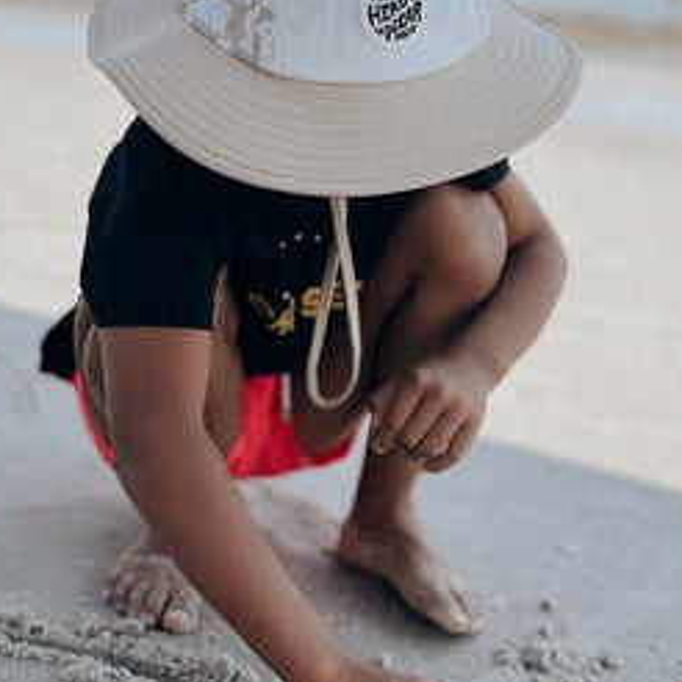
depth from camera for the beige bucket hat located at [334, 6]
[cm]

Approximately 138.3cm.

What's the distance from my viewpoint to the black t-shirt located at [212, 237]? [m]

1.504m or so.

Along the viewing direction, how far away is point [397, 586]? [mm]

Point [397, 586] sits about 1752mm away.

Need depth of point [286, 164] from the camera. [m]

About 1.404m from the camera.

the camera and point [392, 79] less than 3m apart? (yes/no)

yes

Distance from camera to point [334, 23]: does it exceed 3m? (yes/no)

no

